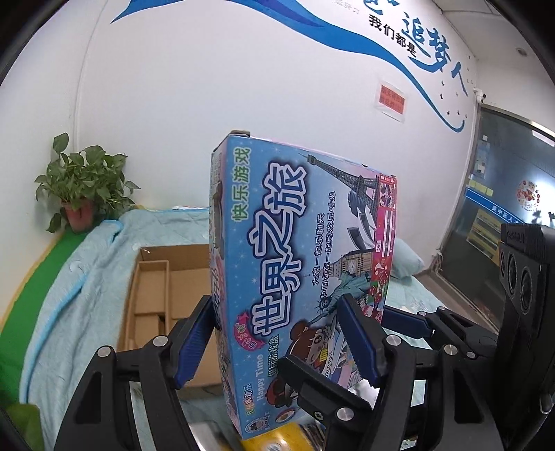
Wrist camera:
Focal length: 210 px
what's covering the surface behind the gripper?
pale blue-green cloth
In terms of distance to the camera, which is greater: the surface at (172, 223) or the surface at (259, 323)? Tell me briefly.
Farther: the surface at (172, 223)
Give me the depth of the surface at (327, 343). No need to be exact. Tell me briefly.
Depth: 11 cm.
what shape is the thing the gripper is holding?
rectangular box
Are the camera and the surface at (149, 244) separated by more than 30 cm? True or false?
True.
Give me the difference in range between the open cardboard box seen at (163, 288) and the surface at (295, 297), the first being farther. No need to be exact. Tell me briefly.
Just about 38 cm.
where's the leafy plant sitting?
It's in a reddish-brown pot next to the white wall on the left.
